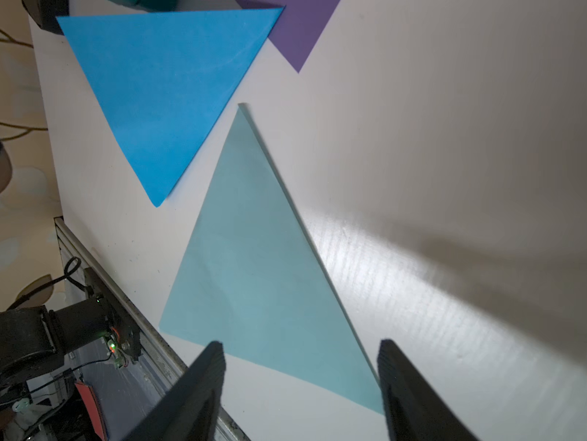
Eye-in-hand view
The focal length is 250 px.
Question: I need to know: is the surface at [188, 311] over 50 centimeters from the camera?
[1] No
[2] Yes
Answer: [1]

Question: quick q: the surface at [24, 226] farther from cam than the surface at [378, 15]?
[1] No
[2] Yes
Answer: [2]

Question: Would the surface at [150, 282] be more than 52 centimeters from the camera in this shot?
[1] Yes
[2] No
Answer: [2]

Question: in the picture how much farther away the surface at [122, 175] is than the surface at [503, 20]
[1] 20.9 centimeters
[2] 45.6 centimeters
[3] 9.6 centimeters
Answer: [1]

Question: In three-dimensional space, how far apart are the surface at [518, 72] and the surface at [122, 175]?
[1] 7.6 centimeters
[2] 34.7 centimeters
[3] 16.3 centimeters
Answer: [2]

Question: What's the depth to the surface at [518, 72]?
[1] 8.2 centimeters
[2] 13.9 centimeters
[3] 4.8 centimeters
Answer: [1]

